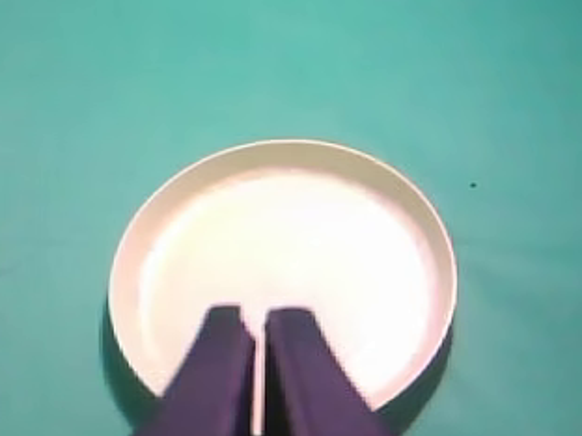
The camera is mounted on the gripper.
the whole plate located at (349, 233) distance to camera: 53.6 centimeters
closer to camera (pixel (77, 77) vs pixel (235, 354)): pixel (235, 354)
closest between pixel (375, 274) and pixel (336, 82): pixel (375, 274)
depth of pixel (431, 224): 51.8 centimeters
